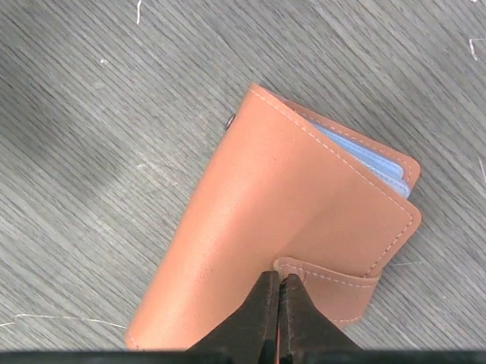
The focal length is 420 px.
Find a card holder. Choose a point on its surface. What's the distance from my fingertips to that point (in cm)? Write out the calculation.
Where the fingertips would meet: at (277, 283), depth ≈ 14.9 cm
Card holder: at (301, 210), depth ≈ 14.4 cm
Forward = object depth − fingertip depth = 14.4 − 14.9 = -0.5 cm
Right of the fingertips ≈ 0.8 cm
Down from the fingertips ≈ -2.6 cm
Straight-line distance = √(forward² + right² + down²) = √((-0.5)² + 0.8² + (-2.6)²) = 2.8 cm
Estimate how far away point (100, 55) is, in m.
0.153
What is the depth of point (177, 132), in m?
0.160
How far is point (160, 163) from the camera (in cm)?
16.2
